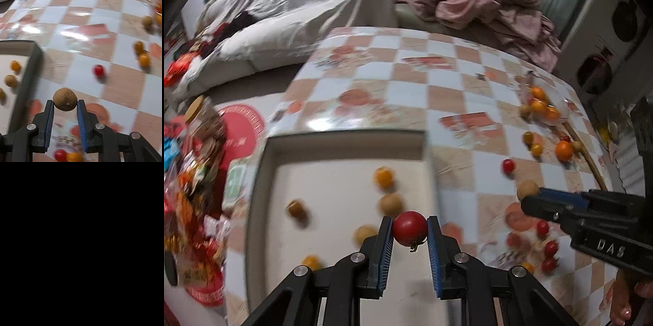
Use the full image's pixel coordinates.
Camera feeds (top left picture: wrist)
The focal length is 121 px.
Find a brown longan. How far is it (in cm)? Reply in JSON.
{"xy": [65, 100], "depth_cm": 11.7}
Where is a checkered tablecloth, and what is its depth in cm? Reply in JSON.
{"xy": [83, 18], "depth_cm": 24.0}
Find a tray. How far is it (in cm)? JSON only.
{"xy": [28, 65], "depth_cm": 20.8}
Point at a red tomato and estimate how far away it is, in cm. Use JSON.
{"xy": [98, 70], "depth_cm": 17.9}
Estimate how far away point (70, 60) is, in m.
0.217
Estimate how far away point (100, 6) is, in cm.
23.9
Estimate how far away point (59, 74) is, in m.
0.215
